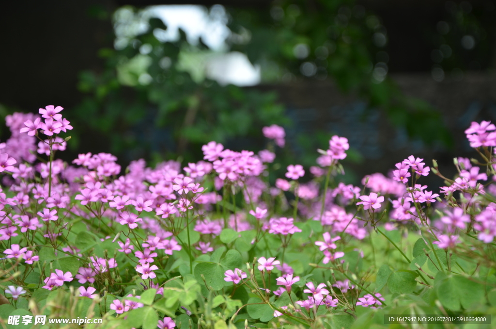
How far away from the viewer does the thin green stem at 401,253 sit?
=> 38.9 centimeters.
